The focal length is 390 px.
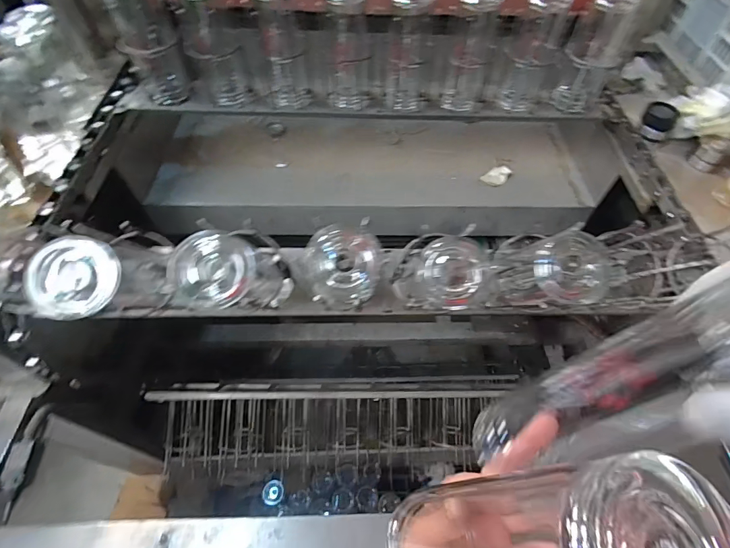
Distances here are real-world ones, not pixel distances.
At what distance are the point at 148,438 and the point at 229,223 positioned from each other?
697 mm

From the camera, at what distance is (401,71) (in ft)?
2.318

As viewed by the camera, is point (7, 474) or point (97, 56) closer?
point (7, 474)

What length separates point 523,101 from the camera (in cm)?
77.9

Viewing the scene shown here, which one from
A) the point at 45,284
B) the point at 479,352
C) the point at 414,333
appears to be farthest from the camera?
the point at 479,352

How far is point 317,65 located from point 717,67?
3.056ft

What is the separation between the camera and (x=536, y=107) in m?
0.781

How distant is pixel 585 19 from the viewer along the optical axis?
666mm

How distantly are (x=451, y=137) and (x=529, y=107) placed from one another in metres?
0.255

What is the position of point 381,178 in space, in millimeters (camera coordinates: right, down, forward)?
(41, -225, 912)

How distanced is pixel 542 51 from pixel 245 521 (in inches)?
36.28

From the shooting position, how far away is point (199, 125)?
1023 millimetres

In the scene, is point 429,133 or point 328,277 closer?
point 328,277

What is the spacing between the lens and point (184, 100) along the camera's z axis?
78.0 cm

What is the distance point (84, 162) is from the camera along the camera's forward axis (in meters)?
0.693

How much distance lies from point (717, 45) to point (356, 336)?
3.689 feet

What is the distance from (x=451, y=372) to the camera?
152.8cm

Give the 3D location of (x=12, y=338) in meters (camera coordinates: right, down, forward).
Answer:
(-0.489, 0.089, 0.574)

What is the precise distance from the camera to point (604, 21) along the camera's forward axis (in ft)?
2.155

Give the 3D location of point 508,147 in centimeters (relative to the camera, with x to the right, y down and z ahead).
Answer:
(37.2, -32.7, 98.1)

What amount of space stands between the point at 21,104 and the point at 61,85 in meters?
0.092

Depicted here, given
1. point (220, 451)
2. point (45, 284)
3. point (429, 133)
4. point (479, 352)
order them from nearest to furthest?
point (45, 284) < point (220, 451) < point (429, 133) < point (479, 352)

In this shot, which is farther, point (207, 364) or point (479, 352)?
point (479, 352)
